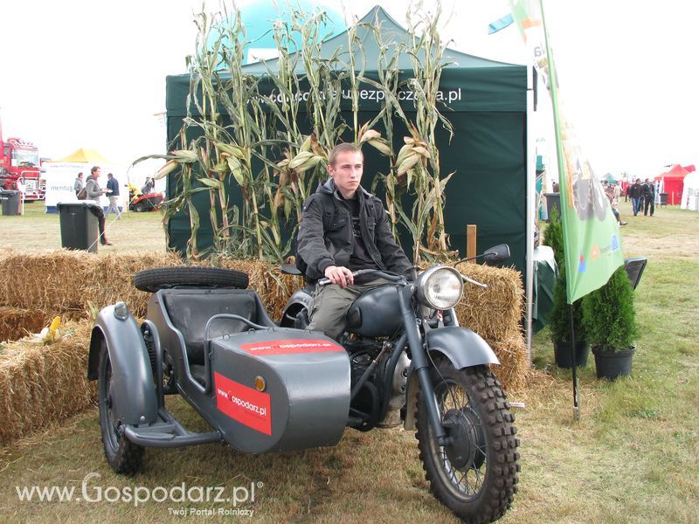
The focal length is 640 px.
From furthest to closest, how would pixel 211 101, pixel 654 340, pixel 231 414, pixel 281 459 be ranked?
pixel 654 340 > pixel 211 101 > pixel 281 459 > pixel 231 414

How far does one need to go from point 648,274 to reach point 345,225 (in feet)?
25.2

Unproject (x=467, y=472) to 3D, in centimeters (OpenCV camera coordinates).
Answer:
(47, 84, 256)

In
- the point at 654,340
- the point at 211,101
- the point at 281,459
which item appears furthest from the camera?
the point at 654,340

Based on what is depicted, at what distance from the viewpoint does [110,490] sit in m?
2.96

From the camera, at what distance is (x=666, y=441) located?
350cm

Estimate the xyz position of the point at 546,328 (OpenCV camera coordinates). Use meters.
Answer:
(2.03, 0.69, 6.59)

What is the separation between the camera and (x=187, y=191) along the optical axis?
4.85 metres

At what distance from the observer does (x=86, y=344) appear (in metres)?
3.90

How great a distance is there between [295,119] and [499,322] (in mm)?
2351

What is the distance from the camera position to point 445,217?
575cm

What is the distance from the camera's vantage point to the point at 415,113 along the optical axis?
555 cm

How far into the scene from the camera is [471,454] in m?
2.47

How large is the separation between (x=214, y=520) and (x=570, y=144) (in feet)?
9.39

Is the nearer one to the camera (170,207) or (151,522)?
(151,522)

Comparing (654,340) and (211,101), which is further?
(654,340)

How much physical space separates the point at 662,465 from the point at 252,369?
216 cm

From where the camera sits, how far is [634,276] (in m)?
5.11

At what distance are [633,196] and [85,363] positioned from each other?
26.2 m

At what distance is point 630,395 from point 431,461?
6.91ft

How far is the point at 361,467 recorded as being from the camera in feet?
10.5

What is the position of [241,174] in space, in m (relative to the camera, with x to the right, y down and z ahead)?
(-0.79, -0.64, 4.68)

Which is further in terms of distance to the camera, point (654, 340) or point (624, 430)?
point (654, 340)
